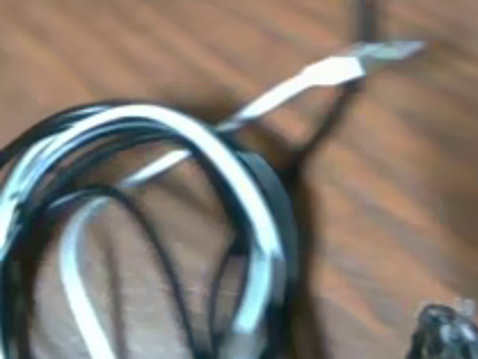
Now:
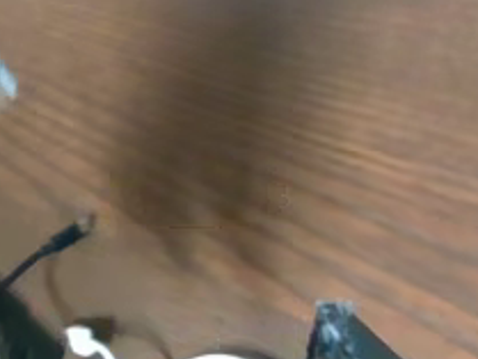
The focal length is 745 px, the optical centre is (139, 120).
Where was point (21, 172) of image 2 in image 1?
out of view
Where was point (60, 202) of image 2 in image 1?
out of view
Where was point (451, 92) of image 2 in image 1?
out of view
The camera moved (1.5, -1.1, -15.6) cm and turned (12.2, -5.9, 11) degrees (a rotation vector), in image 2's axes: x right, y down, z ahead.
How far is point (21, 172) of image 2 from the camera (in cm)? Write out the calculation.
In image 1: out of view, so can't triangulate
Depth by eye ≈ 47.7 cm
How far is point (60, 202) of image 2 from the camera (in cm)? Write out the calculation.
In image 1: out of view, so can't triangulate
Depth by eye ≈ 45.1 cm
